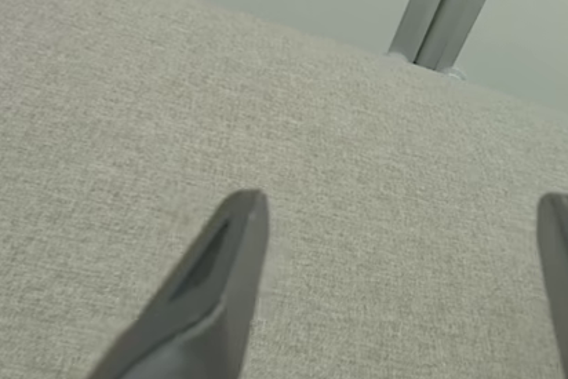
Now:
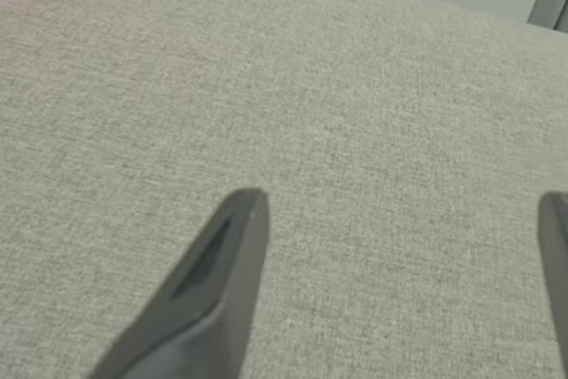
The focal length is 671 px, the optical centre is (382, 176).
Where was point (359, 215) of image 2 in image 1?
[134, 263]
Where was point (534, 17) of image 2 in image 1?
[393, 50]
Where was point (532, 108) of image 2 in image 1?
[351, 144]
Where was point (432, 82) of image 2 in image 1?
[247, 114]
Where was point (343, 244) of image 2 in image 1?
[110, 296]
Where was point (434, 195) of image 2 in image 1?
hidden
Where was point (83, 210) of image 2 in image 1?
out of view
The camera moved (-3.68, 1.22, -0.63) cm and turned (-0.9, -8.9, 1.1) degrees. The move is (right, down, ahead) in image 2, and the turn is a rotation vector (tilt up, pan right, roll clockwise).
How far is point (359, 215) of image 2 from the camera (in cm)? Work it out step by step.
In image 1: (134, 263)
Lens distortion: small
Corrected for the turn = (134, 263) rotated by (0.9, 8.9, -1.1) degrees = (249, 252)
Shift in x = 249 - 359 = -110 px
Pixels from centre = 249 - 382 = -133 px
Depth = (focal length * move right - pixels from centre * move ahead) / shift = (671 * (-3.68) - (-133) * (-0.63)) / (-110) = (-2469.28 - 83.79) / (-110) = -2553.07 / (-110) = 23.2 cm
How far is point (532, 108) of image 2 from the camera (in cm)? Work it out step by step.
In image 1: (351, 144)
Lens distortion: small
Corrected for the turn = (351, 144) rotated by (0.9, 8.9, -1.1) degrees = (455, 133)
Shift in x = 455 - 532 = -77 px
Pixels from centre = 455 - 382 = 73 px
Depth = (focal length * move right - pixels from centre * move ahead) / shift = (671 * (-3.68) - 73 * (-0.63)) / (-77) = (-2469.28 - (-45.99)) / (-77) = -2423.29 / (-77) = 31.5 cm
